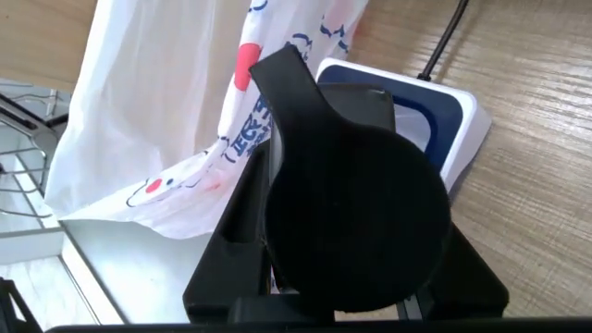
The distance from the camera to pixel [580, 127] comes out to 14.6 cm.
Along the camera's viewing axis, pixel [165, 27] is 24.8 cm out.
Pixel [59, 180] is farther from the camera than pixel [226, 281] by 18.3 cm.
In this photo, of pixel [504, 53] and pixel [43, 47], the one closer to the camera is pixel [504, 53].
Pixel [51, 29] appears at a camera distance of 50.6 cm.
Measured point to point, pixel [580, 127] and pixel [51, 29] are 68.9 cm apart.
